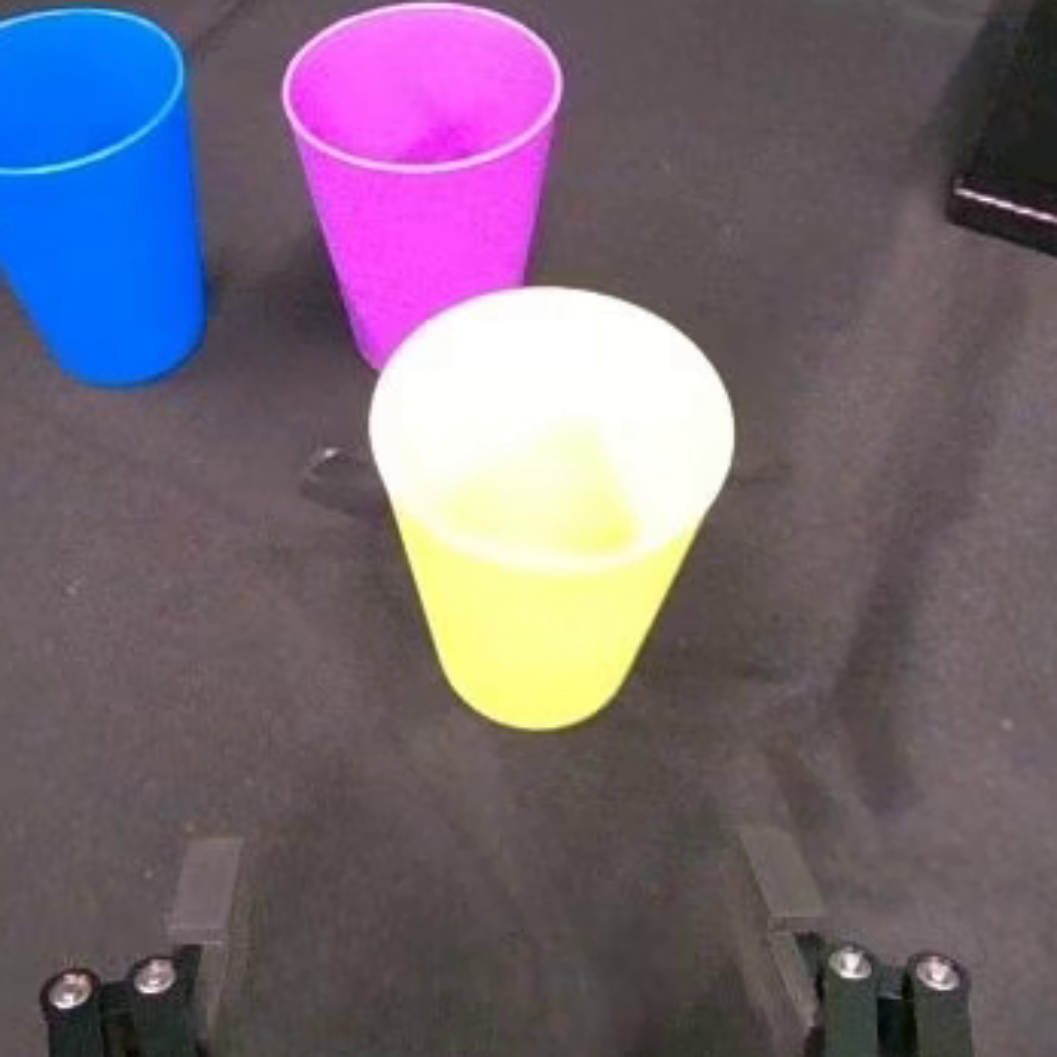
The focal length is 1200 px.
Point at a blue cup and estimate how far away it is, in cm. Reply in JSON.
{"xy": [53, 129], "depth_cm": 31.3}
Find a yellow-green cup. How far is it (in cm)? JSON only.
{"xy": [546, 421], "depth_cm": 25.0}
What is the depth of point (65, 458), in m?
0.316
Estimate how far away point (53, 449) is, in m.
0.318
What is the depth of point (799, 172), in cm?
37.3
